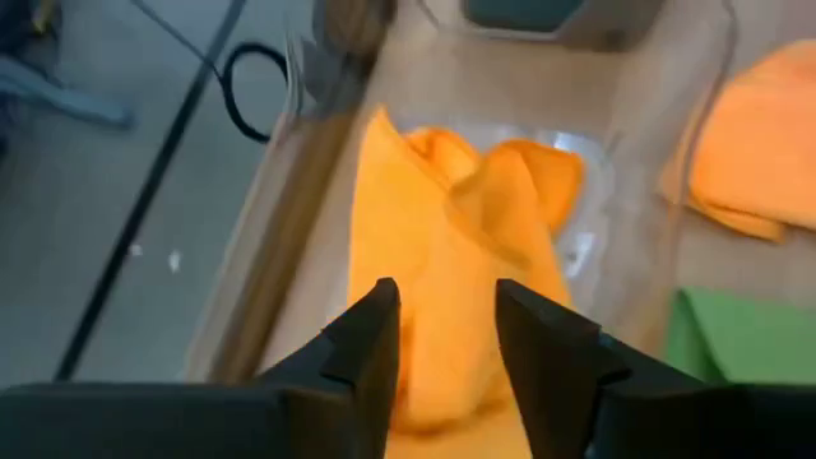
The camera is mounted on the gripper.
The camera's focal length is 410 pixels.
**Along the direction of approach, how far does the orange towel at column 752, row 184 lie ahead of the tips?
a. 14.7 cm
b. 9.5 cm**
b

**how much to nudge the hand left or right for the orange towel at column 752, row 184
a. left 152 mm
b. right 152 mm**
b

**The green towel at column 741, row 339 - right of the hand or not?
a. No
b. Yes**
b

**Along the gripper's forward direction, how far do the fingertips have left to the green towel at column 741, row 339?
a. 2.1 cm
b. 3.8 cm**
b

